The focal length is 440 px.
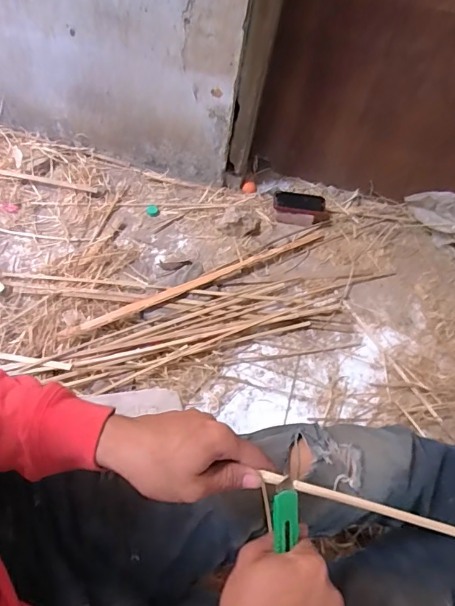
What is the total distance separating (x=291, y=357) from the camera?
3.285ft

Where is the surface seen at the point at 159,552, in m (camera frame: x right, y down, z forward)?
(-0.076, 0.270, 0.481)

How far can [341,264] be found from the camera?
1154 mm

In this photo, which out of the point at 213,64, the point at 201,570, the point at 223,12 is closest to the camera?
the point at 201,570

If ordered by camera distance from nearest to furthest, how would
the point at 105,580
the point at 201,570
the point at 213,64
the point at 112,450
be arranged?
the point at 112,450 → the point at 105,580 → the point at 201,570 → the point at 213,64

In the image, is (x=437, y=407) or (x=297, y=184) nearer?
(x=437, y=407)

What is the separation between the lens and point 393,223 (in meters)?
1.241

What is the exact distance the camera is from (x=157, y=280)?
3.446ft

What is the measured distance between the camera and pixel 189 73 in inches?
38.50

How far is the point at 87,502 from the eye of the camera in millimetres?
473

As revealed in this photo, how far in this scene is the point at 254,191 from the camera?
123.8cm

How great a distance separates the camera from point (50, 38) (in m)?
1.006

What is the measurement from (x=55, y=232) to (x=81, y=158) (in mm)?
265

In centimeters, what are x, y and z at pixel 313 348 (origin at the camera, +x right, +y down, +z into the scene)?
(19.2, 10.1, 102.3)

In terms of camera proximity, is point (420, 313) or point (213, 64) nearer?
point (213, 64)

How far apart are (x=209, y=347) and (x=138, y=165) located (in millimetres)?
606

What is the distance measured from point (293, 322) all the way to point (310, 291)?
110mm

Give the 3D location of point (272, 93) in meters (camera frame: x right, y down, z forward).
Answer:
(0.119, -0.565, 1.171)

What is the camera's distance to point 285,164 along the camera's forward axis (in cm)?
127.6

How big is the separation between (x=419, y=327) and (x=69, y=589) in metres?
0.929

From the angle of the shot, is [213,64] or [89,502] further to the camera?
[213,64]

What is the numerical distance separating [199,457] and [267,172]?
42.52 inches

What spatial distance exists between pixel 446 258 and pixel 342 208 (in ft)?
0.978
